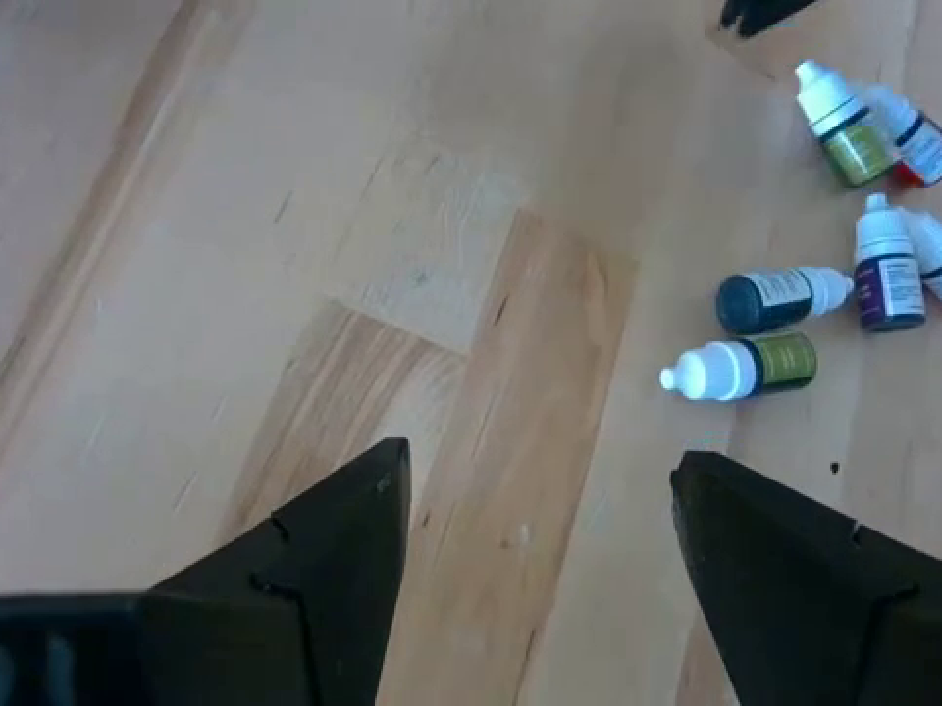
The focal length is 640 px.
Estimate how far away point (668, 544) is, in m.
0.18
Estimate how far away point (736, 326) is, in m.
0.20
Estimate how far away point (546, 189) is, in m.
0.19
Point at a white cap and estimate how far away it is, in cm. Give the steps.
Pixel: (713, 373)
Opposite edges: (662, 371), (754, 371)
Size in pixels = 754 − 662 = 92 px
Physical size ≈ 2.6 cm
Depth = focal length × physical size / size in pixels = 640 × 2.6 / 92 = 18.1 cm
